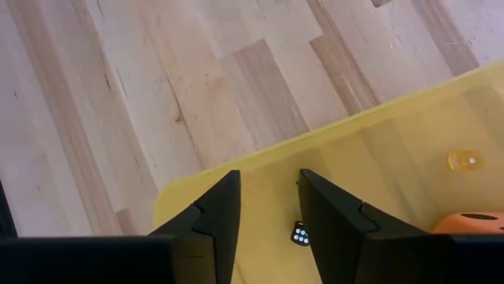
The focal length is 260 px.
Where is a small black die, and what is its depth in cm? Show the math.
Position in the image: (298, 235)
Edge pixels: (300, 221), (300, 244)
Apparent span = 244 − 221 = 23 px
Actual span ≈ 1.6 cm
Depth = focal length × actual span / apparent span = 260 × 1.6 / 23 = 18.1 cm
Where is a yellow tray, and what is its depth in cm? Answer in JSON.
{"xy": [379, 152], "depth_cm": 19.2}
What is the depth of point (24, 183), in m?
0.235
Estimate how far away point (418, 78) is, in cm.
19.2
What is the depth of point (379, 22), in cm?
19.9
